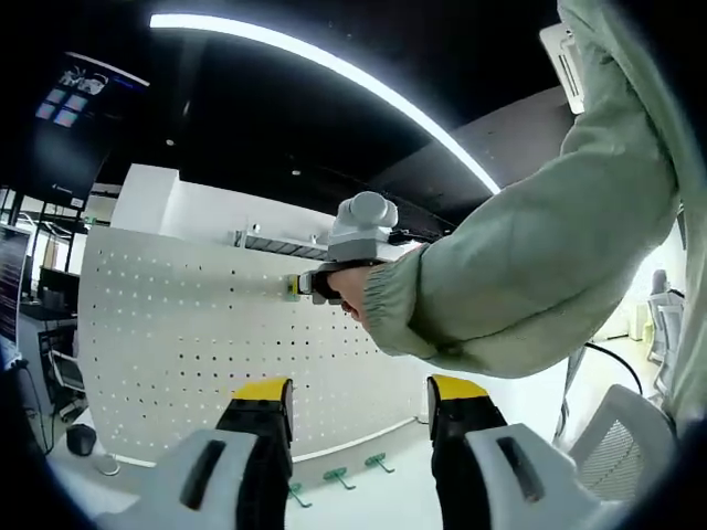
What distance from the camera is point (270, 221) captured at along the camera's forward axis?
289.6cm

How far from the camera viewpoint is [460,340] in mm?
142

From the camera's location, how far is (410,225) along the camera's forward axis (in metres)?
4.167

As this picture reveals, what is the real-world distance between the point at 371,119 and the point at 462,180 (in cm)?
172.6

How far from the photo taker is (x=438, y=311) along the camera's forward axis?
0.143 meters

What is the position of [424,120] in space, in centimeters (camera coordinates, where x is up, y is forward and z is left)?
(123.9, 160.1, -55.2)

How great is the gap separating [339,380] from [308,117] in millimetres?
2423

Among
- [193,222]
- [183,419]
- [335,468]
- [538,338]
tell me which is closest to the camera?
[538,338]

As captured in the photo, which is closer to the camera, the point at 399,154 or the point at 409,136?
the point at 409,136

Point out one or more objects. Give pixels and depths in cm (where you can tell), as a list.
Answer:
- pale green sleeve (530,276): 9.3 cm
- white worktop (410,497)

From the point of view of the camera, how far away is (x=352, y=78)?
121.3 cm

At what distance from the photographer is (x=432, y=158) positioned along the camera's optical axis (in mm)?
2645

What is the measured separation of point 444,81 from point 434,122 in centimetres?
54.3

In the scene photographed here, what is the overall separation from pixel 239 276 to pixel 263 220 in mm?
2817

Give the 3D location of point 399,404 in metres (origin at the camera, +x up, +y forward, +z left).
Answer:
(-0.315, 0.478, -0.096)

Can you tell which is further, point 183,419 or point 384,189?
point 384,189

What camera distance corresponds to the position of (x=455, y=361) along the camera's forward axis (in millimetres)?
147

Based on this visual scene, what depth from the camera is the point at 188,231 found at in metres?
2.210
